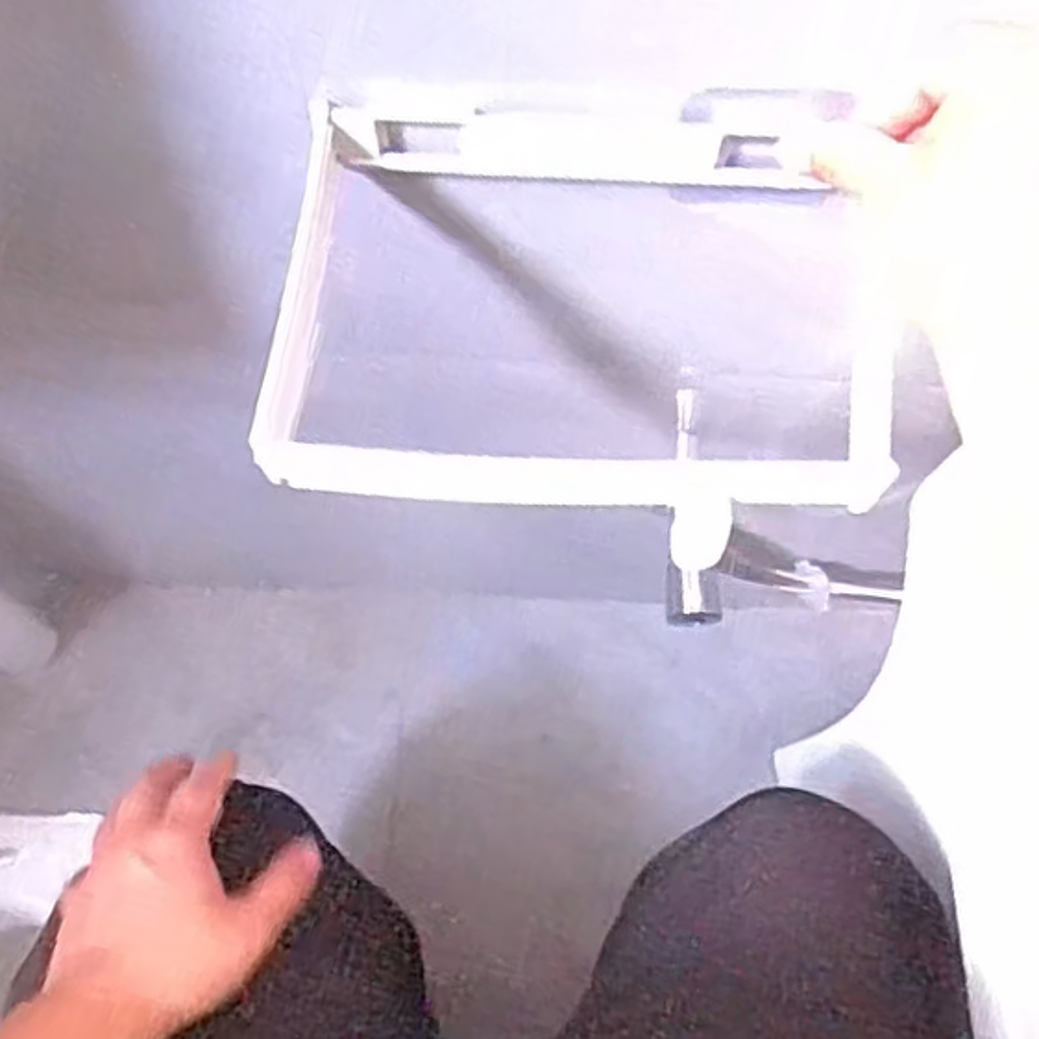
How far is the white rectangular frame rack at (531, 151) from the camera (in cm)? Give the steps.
Edge pixels: (279, 299), (898, 327)
Physical size ≈ 19.6 cm
Apparent size = sqrt((898 - 279)^2 + (327 - 299)^2) = 620 px
Focal length ≈ 1050 px
Depth = focal length * physical size / apparent size = 1050 * 19.6 / 620 = 33.2 cm
